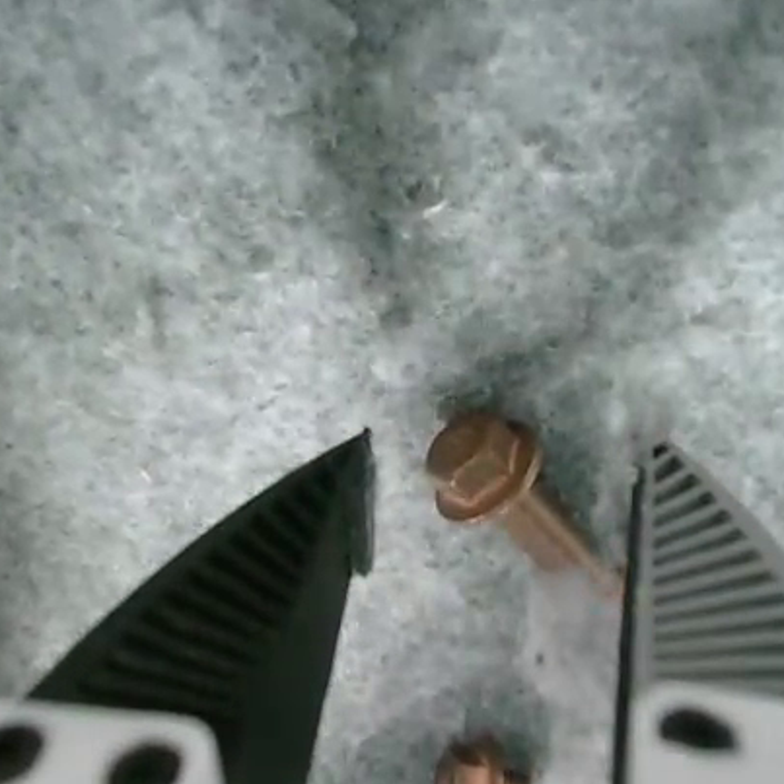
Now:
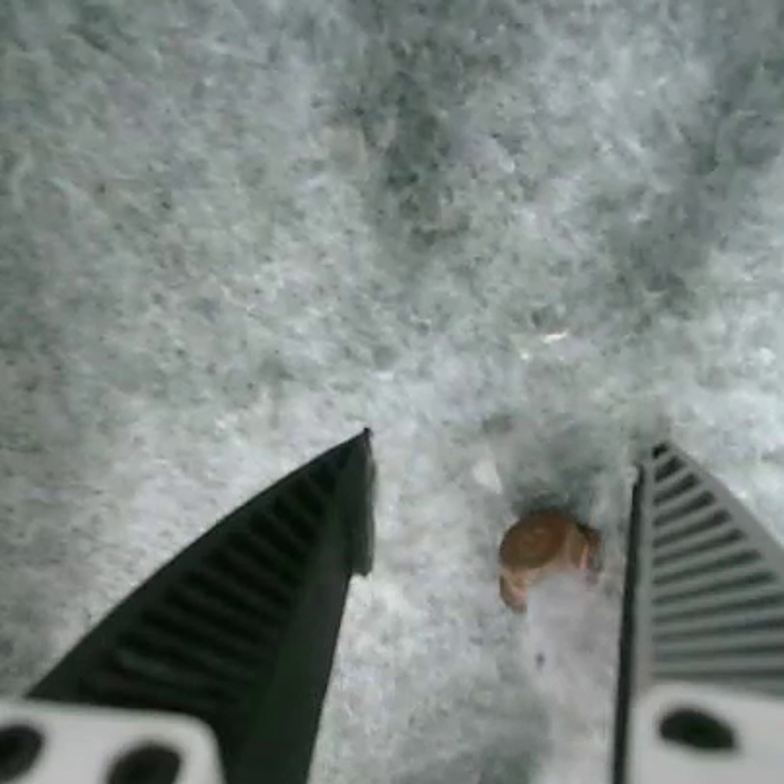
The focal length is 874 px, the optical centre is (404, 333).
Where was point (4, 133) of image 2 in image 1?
out of view
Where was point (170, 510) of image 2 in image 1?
[86, 459]
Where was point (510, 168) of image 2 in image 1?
[352, 28]
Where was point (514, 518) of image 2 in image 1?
[441, 418]
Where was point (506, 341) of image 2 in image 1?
[390, 222]
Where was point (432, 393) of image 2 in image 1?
[325, 292]
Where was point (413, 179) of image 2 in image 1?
[254, 57]
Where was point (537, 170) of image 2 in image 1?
[382, 25]
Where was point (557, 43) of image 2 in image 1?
out of view
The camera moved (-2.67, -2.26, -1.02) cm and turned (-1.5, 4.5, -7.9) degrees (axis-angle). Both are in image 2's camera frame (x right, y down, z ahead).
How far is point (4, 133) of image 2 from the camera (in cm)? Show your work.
Same point in image 1: out of view, so can't triangulate
Depth ~ 13.0 cm
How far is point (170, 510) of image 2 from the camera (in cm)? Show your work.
Same point in image 1: (86, 459)
Lens distortion: small
Without the rotation = (86, 459) rotated by (1.5, -4.5, 7.9) degrees = (-6, 389)
Shift in x = -6 - 170 = -176 px
Pixels from centre = -6 - 404 = -410 px
Depth = (focal length * move right - pixels from centre * move ahead) / shift = (874 * (-2.67) - (-410) * (-1.02)) / (-176) = (-2333.58 - 418.2) / (-176) = -2751.78 / (-176) = 15.6 cm
